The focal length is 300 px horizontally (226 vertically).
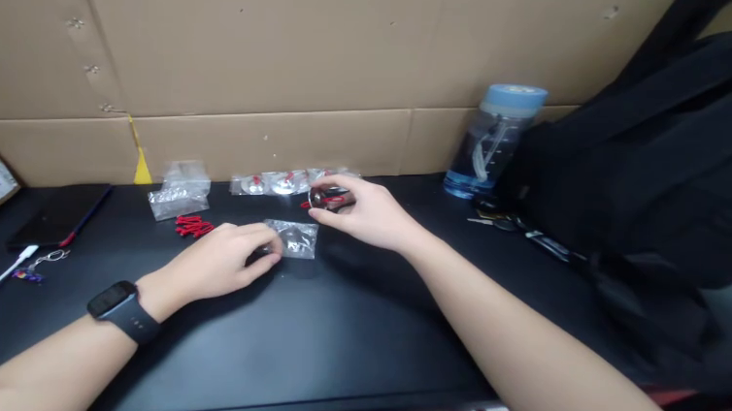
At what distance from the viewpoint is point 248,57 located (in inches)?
14.36

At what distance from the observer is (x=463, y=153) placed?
1.852ft

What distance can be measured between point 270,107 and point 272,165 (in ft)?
0.474

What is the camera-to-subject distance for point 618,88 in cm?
52.7

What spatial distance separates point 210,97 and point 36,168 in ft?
1.159

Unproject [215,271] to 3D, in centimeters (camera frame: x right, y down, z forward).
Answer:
(-15.1, 9.0, 30.8)

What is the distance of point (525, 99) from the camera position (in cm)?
46.6

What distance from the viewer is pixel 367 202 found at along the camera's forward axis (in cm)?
36.1

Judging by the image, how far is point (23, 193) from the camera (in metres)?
0.417

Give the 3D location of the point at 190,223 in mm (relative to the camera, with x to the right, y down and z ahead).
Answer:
(-256, 42, 422)

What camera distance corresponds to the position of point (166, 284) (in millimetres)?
280

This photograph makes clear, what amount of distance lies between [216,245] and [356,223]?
6.05 inches

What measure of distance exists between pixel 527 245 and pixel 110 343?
52.5 cm

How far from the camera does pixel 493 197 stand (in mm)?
590

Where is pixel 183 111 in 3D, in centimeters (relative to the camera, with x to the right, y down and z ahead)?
(-28.1, -18.8, 40.1)

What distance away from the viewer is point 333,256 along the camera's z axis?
0.433m

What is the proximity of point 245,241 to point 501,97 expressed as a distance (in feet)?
1.409

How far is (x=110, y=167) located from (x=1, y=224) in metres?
0.189
